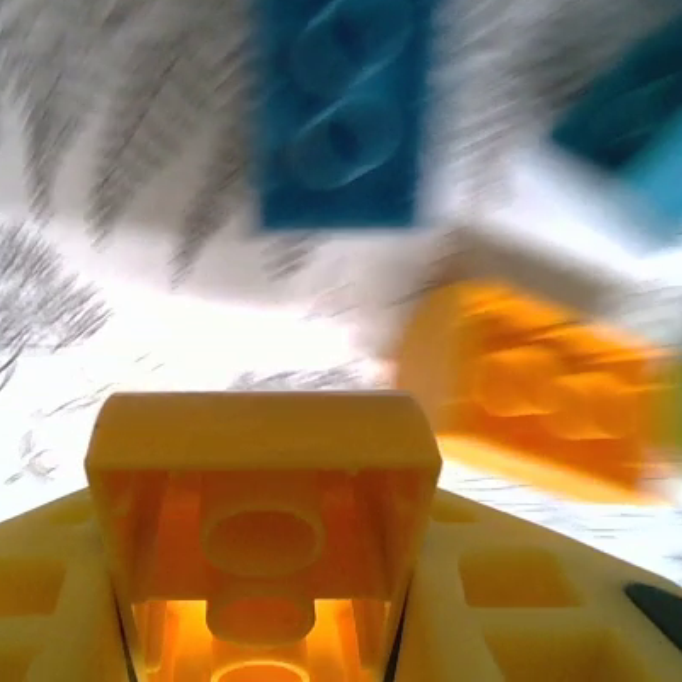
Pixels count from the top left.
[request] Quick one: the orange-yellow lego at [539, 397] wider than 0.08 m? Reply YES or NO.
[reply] NO
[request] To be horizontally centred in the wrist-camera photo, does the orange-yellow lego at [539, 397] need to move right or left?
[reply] Left
